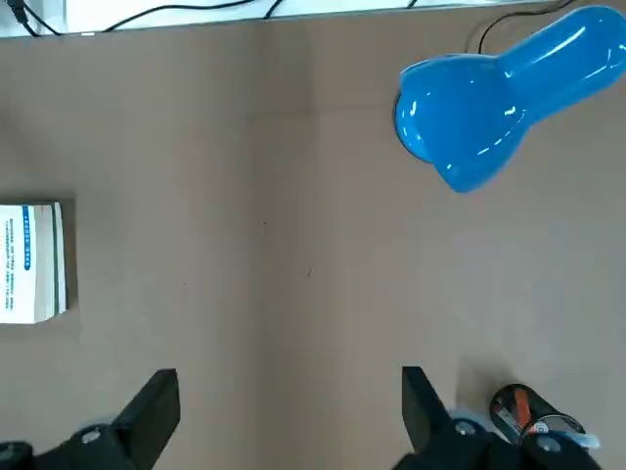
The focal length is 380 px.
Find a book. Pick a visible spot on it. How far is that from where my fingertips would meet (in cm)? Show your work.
Where the fingertips would meet: at (293, 369), depth ≈ 15.6 cm
Book: at (33, 296), depth ≈ 53.1 cm
Forward = object depth − fingertip depth = 53.1 − 15.6 = 37.5 cm
Right of the fingertips ≈ -38.8 cm
Down from the fingertips ≈ 2.9 cm
Total distance = √(forward² + right² + down²) = √(37.5² + (-38.8)² + 2.9²) = 54.0 cm
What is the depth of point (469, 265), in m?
0.57
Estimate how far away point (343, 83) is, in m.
0.56
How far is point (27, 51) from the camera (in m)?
0.57
